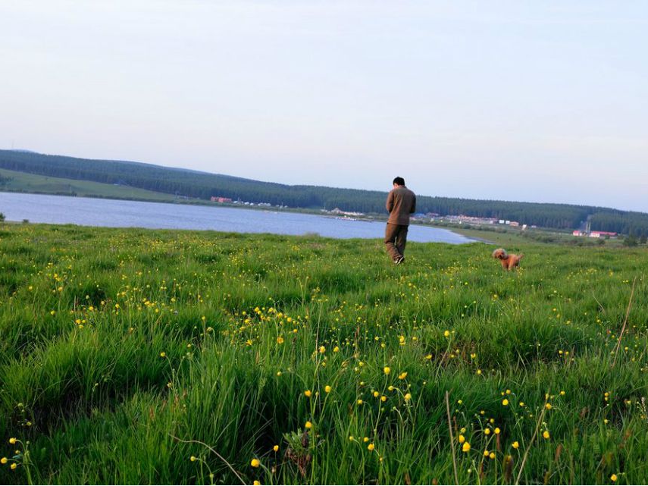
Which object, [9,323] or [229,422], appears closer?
[229,422]

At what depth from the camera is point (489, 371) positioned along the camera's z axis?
12.3 feet

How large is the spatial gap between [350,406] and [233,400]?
2.31 ft

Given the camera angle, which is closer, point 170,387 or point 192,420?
point 192,420

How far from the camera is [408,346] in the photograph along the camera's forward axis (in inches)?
150

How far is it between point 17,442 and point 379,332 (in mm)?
3394

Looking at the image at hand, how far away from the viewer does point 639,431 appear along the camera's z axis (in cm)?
250

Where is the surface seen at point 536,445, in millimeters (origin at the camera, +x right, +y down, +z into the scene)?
(1280, 1216, 2457)

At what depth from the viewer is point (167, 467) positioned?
6.78 ft

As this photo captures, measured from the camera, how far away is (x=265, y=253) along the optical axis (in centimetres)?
1246

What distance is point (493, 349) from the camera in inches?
164

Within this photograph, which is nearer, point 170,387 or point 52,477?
point 52,477

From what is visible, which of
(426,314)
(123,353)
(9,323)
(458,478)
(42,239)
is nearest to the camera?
(458,478)

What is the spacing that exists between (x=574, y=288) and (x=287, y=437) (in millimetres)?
8303

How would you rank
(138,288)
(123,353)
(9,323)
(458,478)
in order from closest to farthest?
(458,478) < (123,353) < (9,323) < (138,288)

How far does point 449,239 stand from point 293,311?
58.2 metres

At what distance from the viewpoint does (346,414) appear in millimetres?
2461

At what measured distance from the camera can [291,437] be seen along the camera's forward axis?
2313 mm

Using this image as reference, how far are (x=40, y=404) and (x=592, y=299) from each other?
7684mm

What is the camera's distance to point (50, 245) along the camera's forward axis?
1269 centimetres

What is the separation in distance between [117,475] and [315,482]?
3.27ft

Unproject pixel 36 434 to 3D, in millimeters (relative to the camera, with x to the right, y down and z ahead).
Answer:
(-1832, 1218, 2727)

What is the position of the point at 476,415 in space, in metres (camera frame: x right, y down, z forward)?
(0.93, 1.06, 2.51)
